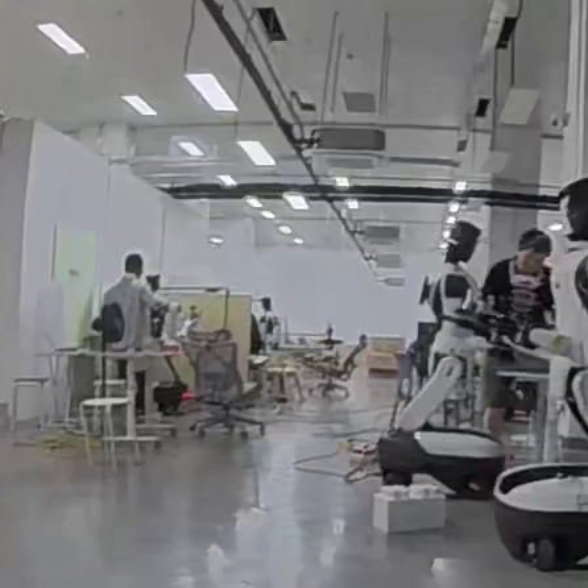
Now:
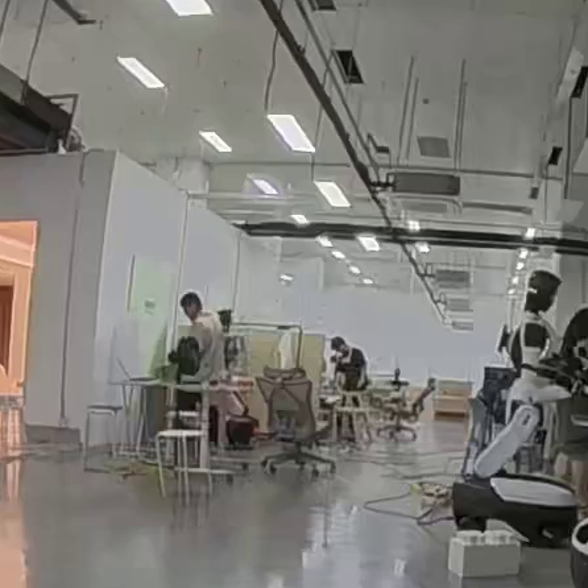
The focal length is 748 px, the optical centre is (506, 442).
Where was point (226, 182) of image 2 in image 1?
[150, 146]
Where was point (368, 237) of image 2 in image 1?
[296, 196]
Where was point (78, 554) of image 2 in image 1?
[11, 530]
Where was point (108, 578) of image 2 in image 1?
[42, 552]
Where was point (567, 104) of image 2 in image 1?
[492, 55]
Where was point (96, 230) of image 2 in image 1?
[17, 200]
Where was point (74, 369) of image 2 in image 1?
[0, 343]
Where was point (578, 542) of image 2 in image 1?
[501, 493]
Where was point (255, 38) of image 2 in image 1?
out of view
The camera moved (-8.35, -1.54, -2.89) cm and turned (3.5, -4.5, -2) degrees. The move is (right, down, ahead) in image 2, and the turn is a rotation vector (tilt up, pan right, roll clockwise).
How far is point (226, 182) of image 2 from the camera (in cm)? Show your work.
Same point in image 1: (150, 146)
Lens distortion: too large to triangulate
Depth by eye ≈ 714.7 cm
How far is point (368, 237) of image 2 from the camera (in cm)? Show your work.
Same point in image 1: (296, 196)
Lens distortion: too large to triangulate
Depth by eye ≈ 710.9 cm
